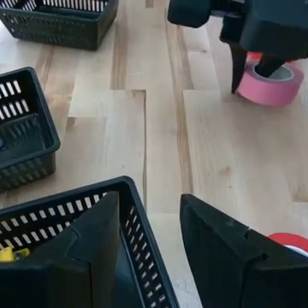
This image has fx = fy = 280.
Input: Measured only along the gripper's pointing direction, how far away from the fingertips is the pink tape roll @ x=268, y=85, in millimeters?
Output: 188 millimeters
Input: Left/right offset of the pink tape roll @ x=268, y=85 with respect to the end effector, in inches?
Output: right by 5.2 inches
